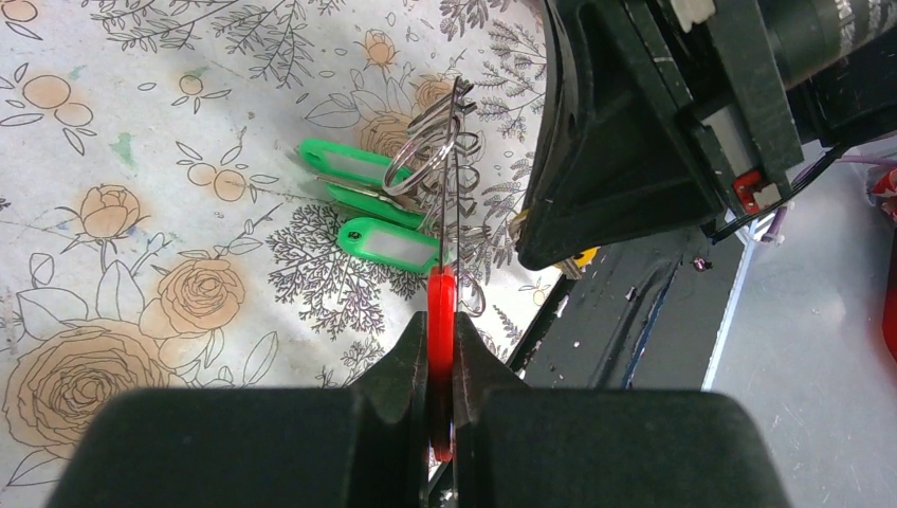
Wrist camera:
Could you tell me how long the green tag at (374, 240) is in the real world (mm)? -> 41 mm
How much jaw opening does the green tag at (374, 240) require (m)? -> 0.017 m
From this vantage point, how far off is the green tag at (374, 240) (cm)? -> 18.3 cm
